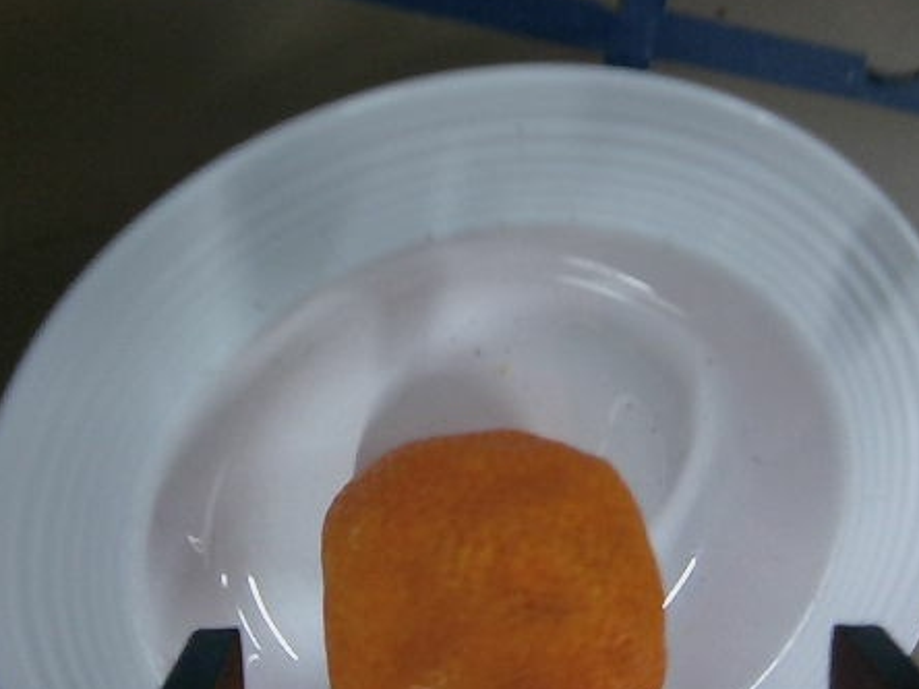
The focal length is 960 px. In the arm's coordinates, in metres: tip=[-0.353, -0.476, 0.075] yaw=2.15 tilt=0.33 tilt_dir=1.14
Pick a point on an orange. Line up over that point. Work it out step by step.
Orange: pixel (495, 588)
Where the gripper would land: (505, 592)
Offset right in the picture ≈ -0.001 m
Offset up in the picture ≈ 0.000 m
Picture right, in the arm's axes = (cos(yaw), sin(yaw)) = (cos(2.15), sin(2.15)) = (-0.547, 0.837)
Picture up, in the arm's axes = (-sin(yaw), cos(yaw)) = (-0.837, -0.547)
Move = offset right × picture right + offset up × picture up = -0.001 × (-0.547, 0.837) + 0.000 × (-0.837, -0.547) = (0.001, -0.001) m
Goal = tip + move = (-0.353, -0.476) + (0.001, -0.001) = (-0.352, -0.477) m
Distance to move = √(0.001² + (-0.001)²) = 0.001 m
Lined up to begin with (within 0.02 m)? 0.001 < 0.02, so yes
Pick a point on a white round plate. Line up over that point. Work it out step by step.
White round plate: pixel (619, 263)
Where the gripper would land: (505, 592)
Offset right in the picture ≈ 0.033 m
Offset up in the picture ≈ 0.047 m
Picture right, in the arm's axes = (cos(yaw), sin(yaw)) = (cos(2.15), sin(2.15)) = (-0.547, 0.837)
Picture up, in the arm's axes = (-sin(yaw), cos(yaw)) = (-0.837, -0.547)
Move = offset right × picture right + offset up × picture up = 0.033 × (-0.547, 0.837) + 0.047 × (-0.837, -0.547) = (-0.057, 0.002) m
Goal = tip + move = (-0.353, -0.476) + (-0.057, 0.002) = (-0.410, -0.474) m
Distance to move = √((-0.057)² + 0.002²) = 0.057 m
Lined up to begin with (within 0.02 m)? 0.057 ≥ 0.02, so no
